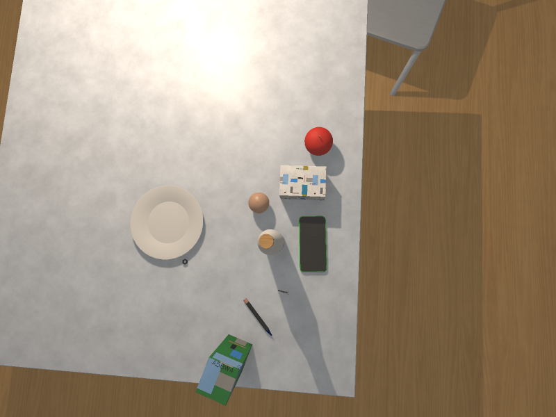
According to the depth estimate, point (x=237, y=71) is 101.5 cm from the camera.
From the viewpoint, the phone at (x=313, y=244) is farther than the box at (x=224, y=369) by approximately 20.9 cm.
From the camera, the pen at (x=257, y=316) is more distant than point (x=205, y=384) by 19.5 cm.
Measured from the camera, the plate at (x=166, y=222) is 97.1 cm away.
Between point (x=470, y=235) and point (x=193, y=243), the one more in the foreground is point (x=193, y=243).
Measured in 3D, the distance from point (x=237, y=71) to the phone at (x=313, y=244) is 54.6 cm.
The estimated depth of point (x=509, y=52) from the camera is 189.2 cm.
